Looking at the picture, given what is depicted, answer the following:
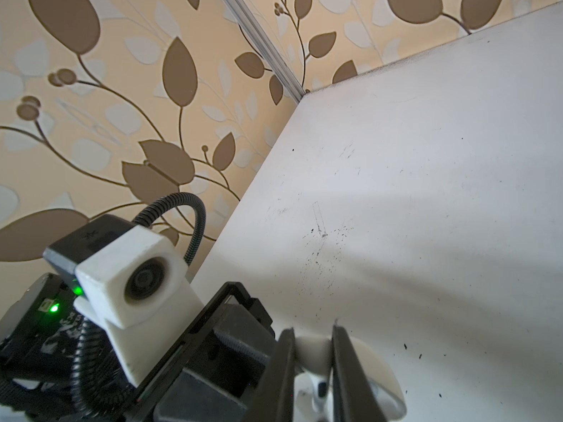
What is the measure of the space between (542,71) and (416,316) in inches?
14.20

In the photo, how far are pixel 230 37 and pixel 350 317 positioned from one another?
2.468ft

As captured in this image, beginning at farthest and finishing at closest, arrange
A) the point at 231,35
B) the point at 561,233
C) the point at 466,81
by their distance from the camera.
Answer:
the point at 231,35
the point at 466,81
the point at 561,233

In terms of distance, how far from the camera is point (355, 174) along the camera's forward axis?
0.429 meters

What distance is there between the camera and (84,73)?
0.536 m

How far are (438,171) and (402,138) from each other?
105 mm

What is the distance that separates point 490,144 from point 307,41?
0.569 metres

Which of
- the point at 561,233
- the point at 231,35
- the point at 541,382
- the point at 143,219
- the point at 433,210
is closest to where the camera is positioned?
the point at 143,219

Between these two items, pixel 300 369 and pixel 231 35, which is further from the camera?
pixel 231 35

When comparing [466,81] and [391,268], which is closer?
[391,268]

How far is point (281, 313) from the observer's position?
0.382 metres

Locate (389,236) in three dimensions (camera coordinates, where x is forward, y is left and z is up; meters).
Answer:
(0.319, -0.152, -0.033)

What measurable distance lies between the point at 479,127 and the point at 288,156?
0.420 metres

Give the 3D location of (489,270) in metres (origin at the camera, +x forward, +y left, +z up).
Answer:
(0.222, -0.214, -0.057)

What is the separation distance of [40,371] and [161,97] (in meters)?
0.585

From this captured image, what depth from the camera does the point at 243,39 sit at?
72.3 cm

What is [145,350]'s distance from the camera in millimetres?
143

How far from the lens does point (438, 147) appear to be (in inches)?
13.27

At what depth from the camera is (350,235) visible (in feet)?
1.197

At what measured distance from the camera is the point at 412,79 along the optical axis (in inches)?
18.14

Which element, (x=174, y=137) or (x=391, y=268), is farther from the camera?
(x=174, y=137)

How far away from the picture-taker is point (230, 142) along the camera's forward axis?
2.408 ft

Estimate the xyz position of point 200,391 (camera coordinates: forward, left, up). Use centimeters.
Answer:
(12.9, 4.0, -8.5)
